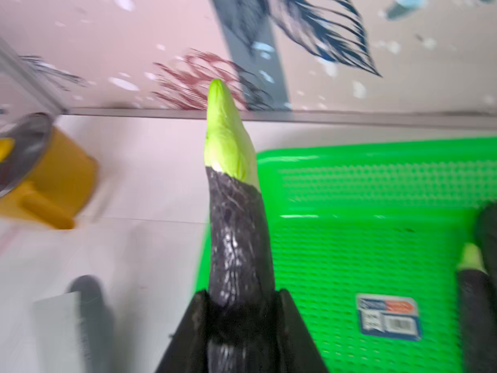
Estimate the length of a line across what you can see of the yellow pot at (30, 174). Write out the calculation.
Actual span ≈ 16.3 cm
Edges: (19, 218), (42, 114)
Span in pixels = √((42 - 19)² + (218 - 114)²) = 107 px
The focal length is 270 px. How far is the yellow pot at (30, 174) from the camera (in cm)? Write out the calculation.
Distance = focal length · actual span / span in pixels = 270 · 16.3 / 107 = 41.1 cm
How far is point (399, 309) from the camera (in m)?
0.273
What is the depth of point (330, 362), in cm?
26.8
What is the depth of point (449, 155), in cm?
25.4
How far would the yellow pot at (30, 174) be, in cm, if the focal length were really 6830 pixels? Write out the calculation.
Distance = focal length · actual span / span in pixels = 6830 · 16.3 / 107 = 1040.5 cm
